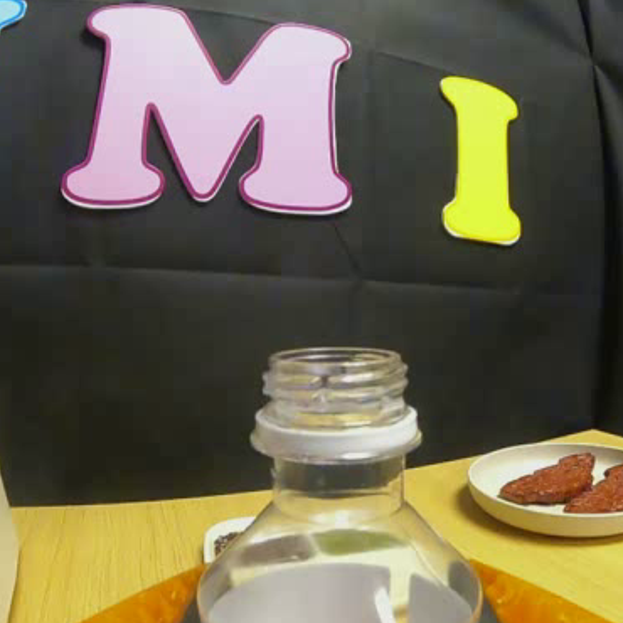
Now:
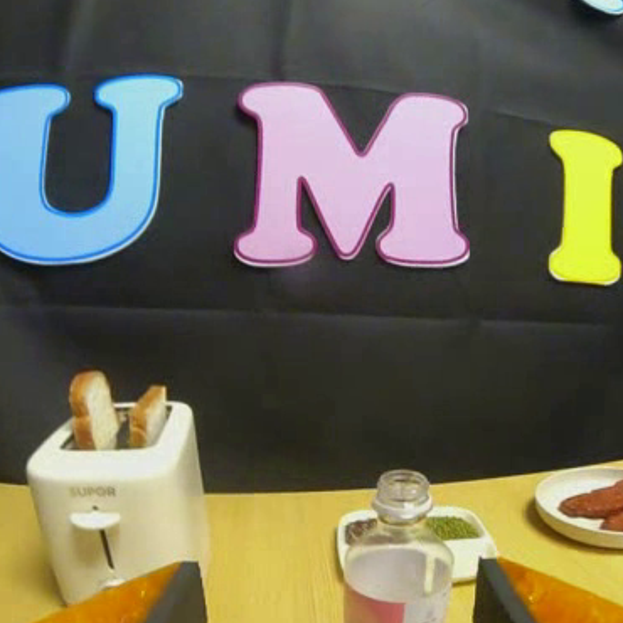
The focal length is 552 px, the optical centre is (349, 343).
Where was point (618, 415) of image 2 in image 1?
[525, 394]
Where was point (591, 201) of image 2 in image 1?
[486, 152]
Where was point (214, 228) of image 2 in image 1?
[43, 164]
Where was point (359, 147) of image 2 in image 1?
[223, 74]
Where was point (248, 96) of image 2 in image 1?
[99, 17]
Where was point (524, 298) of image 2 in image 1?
[415, 257]
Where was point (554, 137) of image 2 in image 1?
[446, 83]
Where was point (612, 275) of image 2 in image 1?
[511, 234]
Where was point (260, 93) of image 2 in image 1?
[113, 14]
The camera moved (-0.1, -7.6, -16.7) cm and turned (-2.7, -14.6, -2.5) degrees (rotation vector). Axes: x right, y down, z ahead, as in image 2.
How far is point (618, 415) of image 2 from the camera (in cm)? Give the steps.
Match in image 1: (525, 394)
Lens distortion: too large to triangulate
Depth ≈ 94.1 cm
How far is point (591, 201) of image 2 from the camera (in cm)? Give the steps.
Match in image 1: (486, 152)
Lens distortion: too large to triangulate
Depth ≈ 86.3 cm
